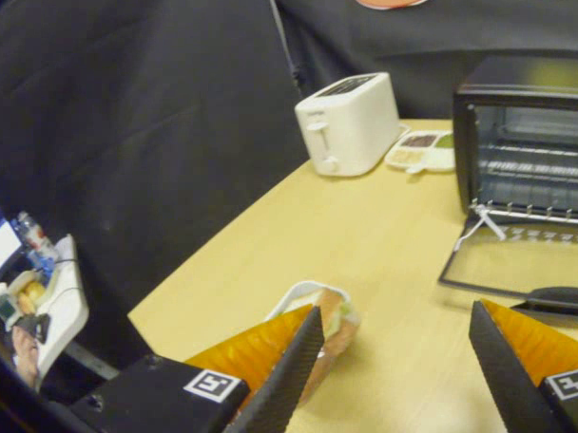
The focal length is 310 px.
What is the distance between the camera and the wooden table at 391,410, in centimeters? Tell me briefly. Relative to the camera, the wooden table at 391,410 sits at a depth of 19.9 cm.
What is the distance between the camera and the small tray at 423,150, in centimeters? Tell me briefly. Relative to the camera, the small tray at 423,150 sits at a depth of 51.5 cm.
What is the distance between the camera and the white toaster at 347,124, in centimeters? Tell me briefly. Relative to the camera, the white toaster at 347,124 sits at a depth of 46.9 cm.
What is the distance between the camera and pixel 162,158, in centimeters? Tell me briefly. Relative to the camera, pixel 162,158 sits at a depth of 81.0 cm.
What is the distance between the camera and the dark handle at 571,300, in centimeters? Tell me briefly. Relative to the camera, the dark handle at 571,300 sits at a depth of 16.9 cm.
